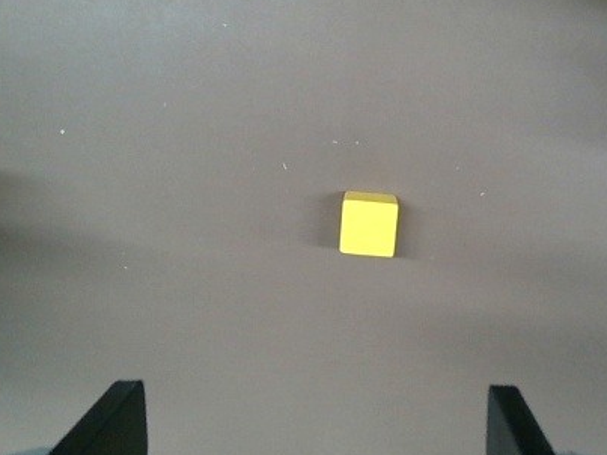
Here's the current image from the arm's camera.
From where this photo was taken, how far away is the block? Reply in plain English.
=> I'd estimate 52.7 cm.
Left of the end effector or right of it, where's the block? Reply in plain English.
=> My answer: right.
